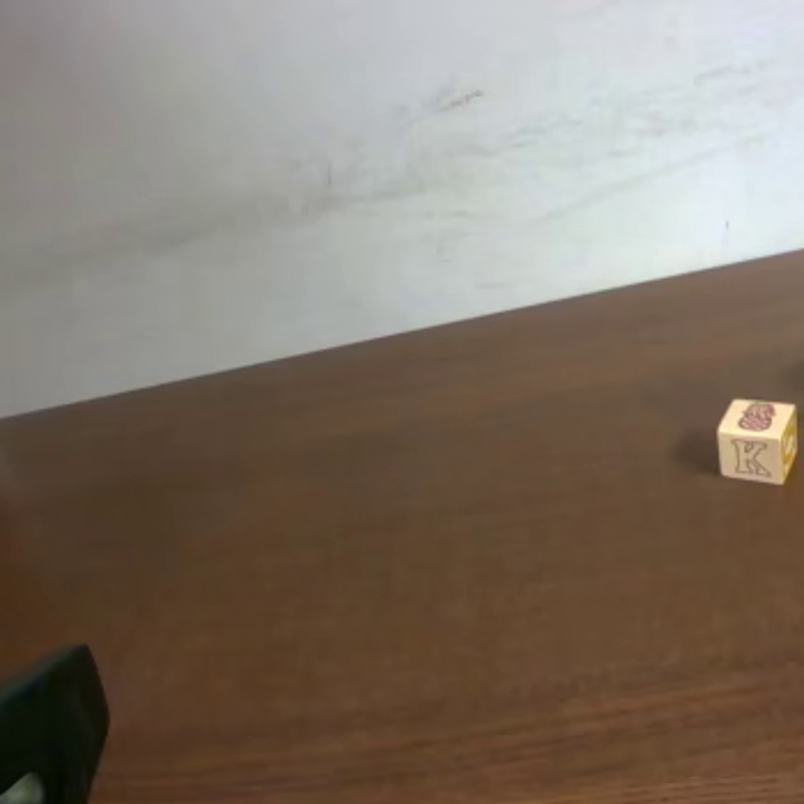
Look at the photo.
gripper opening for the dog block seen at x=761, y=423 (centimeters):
3.6
